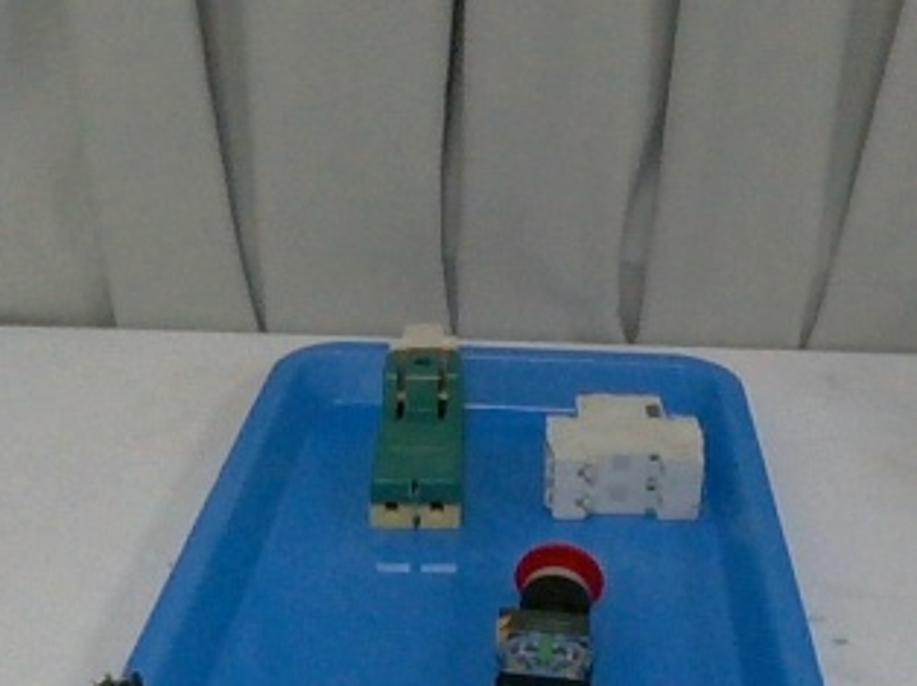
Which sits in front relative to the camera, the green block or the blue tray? The blue tray.
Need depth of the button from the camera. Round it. 18 inches.
